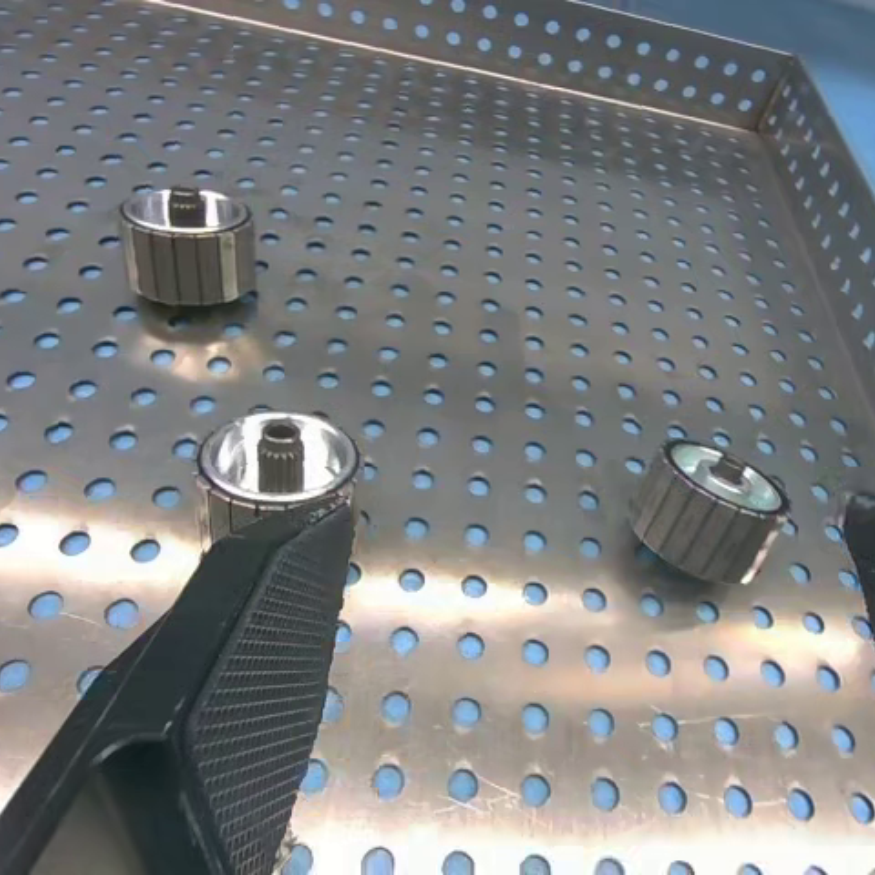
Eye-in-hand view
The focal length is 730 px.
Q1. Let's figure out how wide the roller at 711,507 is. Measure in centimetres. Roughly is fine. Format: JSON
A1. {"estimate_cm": 3}

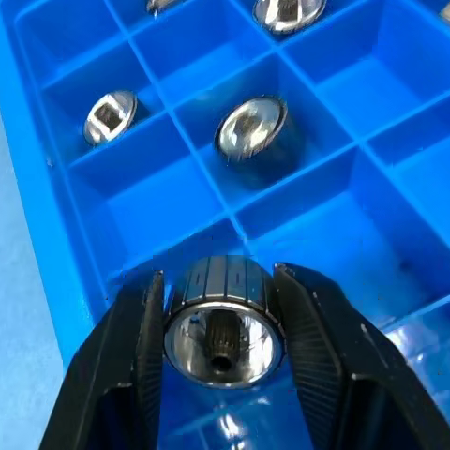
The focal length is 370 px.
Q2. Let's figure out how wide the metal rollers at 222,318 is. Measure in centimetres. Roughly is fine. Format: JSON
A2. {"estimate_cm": 3}

